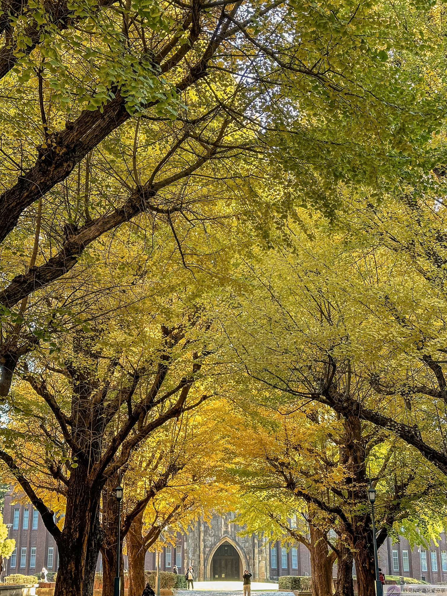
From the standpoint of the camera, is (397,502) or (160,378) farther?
(397,502)

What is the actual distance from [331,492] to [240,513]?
5843mm

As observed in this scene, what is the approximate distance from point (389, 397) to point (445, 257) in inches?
302

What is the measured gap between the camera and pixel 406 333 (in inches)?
426

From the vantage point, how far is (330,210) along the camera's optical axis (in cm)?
747

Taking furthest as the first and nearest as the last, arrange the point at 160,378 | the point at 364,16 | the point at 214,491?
the point at 214,491
the point at 160,378
the point at 364,16

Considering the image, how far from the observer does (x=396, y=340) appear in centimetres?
1099

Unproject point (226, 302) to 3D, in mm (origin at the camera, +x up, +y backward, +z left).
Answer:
(-103, -14948, -66)

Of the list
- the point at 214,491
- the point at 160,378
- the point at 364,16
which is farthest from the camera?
the point at 214,491

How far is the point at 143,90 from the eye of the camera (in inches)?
186

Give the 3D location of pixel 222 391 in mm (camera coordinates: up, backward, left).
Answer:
(-2679, -17279, 35)

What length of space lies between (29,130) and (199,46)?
2.53 m

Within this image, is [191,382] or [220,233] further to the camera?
[191,382]

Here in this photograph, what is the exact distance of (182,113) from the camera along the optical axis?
25.0 ft

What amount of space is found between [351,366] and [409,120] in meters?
8.65

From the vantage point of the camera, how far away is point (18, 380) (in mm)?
16037

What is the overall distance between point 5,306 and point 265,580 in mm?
49736

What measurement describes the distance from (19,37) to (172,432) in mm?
17505

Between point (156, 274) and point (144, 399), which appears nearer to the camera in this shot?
point (156, 274)

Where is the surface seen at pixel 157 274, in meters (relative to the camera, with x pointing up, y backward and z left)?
(0.45, -11.52, 1.27)

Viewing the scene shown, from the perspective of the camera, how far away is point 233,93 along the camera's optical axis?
303 inches

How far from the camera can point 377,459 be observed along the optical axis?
23.8 metres

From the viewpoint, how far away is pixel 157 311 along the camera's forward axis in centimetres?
1306
